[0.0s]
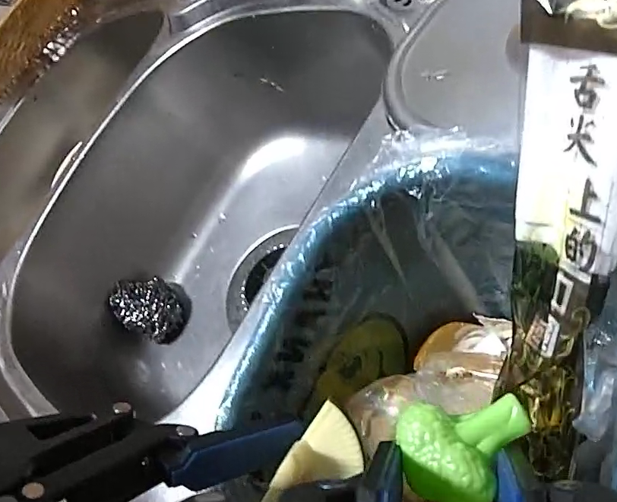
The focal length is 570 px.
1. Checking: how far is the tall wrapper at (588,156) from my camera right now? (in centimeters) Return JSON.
{"result_cm": 15.9}
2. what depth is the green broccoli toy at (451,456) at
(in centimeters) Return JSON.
{"result_cm": 13.0}
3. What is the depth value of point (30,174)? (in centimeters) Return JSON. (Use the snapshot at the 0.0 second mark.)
{"result_cm": 75.6}
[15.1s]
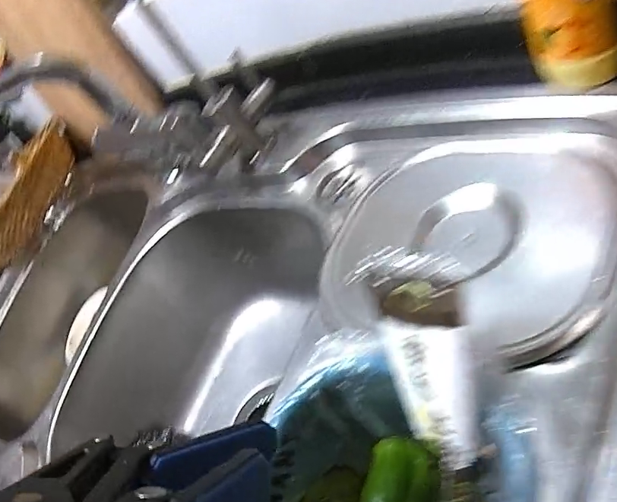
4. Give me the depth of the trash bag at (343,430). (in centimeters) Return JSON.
{"result_cm": 34.9}
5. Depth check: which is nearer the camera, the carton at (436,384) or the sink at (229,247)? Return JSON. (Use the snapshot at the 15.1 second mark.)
{"result": "carton"}
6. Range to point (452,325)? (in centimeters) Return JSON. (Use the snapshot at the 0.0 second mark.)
{"result_cm": 31.5}
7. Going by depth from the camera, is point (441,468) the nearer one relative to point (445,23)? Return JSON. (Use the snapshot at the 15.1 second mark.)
{"result": true}
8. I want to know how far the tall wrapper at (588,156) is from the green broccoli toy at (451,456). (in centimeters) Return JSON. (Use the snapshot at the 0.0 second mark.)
{"result_cm": 10.1}
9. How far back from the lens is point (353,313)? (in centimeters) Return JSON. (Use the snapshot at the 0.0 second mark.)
{"result_cm": 27.7}
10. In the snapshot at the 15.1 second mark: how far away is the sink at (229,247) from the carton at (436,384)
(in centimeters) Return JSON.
{"result_cm": 38.6}
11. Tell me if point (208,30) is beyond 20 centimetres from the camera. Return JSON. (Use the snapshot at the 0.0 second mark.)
{"result": true}
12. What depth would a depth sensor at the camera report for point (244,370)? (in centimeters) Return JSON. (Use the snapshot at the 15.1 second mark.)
{"result_cm": 61.9}
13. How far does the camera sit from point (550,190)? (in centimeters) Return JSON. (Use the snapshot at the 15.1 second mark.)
{"result_cm": 32.9}
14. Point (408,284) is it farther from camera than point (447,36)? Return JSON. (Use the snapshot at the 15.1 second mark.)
{"result": false}
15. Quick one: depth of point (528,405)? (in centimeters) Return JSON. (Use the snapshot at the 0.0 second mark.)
{"result_cm": 20.3}
